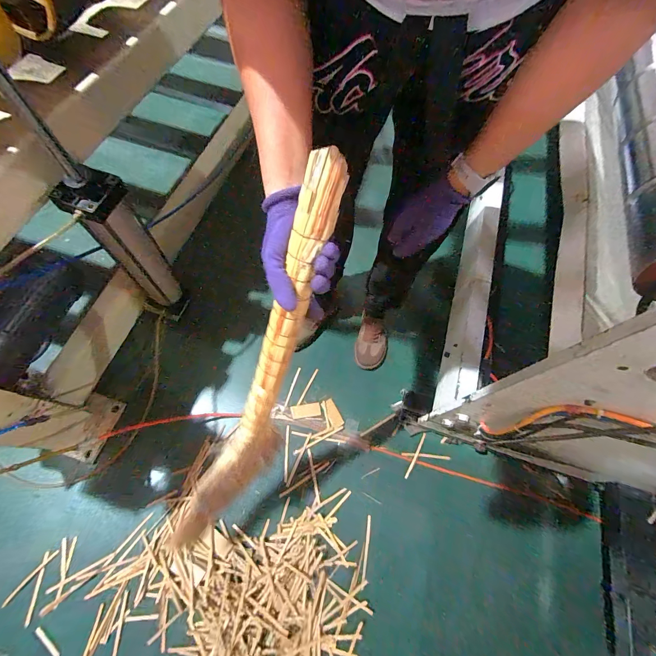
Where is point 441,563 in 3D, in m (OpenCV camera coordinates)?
(0.305, 0.630, 0.862)

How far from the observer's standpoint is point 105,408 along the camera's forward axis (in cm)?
93.6

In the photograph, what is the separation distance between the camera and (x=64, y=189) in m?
0.563

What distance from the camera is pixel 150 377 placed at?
38.04 inches

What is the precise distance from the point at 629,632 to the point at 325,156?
116.2cm

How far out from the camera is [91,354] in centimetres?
89.2

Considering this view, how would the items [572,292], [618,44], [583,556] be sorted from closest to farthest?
[618,44] → [572,292] → [583,556]

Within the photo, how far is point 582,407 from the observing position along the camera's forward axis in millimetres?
512

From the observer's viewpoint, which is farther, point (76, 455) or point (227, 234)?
point (227, 234)

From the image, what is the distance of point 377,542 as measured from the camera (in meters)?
0.852

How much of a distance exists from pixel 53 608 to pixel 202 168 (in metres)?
1.302

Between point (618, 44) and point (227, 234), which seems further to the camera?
point (227, 234)

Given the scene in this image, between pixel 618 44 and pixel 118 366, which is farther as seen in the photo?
pixel 118 366

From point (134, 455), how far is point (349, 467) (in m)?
0.612

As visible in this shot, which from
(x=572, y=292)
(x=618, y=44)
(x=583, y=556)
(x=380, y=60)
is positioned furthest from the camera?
(x=583, y=556)

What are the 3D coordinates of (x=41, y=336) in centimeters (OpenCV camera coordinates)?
(-69.5, 2.2, 76.1)

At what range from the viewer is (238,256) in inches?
46.46

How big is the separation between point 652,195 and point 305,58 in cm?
48.8

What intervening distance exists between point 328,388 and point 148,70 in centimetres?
96.4

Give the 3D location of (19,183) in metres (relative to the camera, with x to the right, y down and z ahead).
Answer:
(-0.561, -0.262, 0.568)

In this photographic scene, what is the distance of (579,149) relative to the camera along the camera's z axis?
0.606m

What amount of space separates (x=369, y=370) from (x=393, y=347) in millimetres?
110

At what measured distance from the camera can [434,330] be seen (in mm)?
1049
